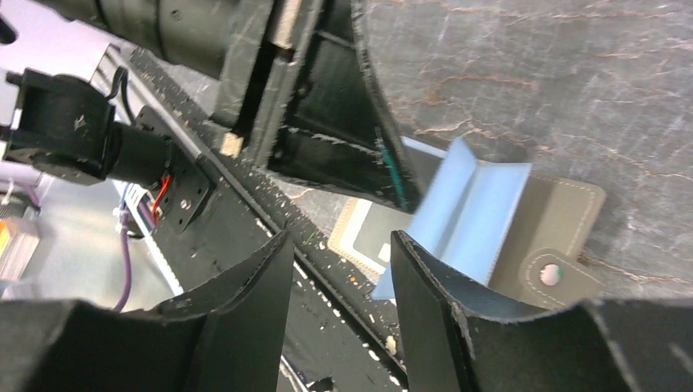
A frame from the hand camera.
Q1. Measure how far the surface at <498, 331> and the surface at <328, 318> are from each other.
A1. 240 mm

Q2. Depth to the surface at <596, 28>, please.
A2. 215 mm

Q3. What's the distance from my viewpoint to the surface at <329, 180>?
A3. 169 mm

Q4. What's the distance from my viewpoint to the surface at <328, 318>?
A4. 271 mm

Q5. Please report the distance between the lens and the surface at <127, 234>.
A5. 433 mm

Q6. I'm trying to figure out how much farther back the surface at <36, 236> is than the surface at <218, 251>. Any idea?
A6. 224 mm

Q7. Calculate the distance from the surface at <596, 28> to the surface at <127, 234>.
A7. 499 mm

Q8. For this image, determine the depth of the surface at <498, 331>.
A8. 45 mm

